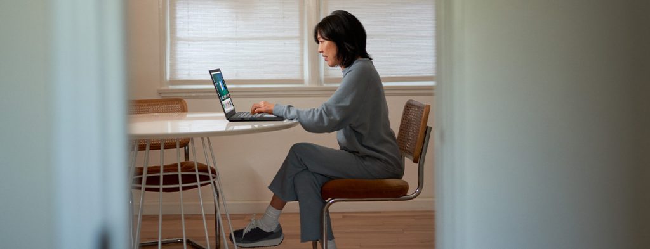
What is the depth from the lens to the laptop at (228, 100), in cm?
297.7
